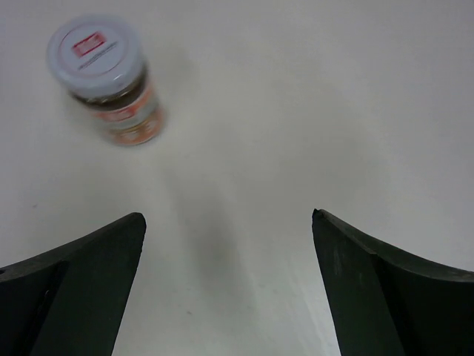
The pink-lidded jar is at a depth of 0.194 metres.
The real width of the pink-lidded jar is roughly 0.055 metres.
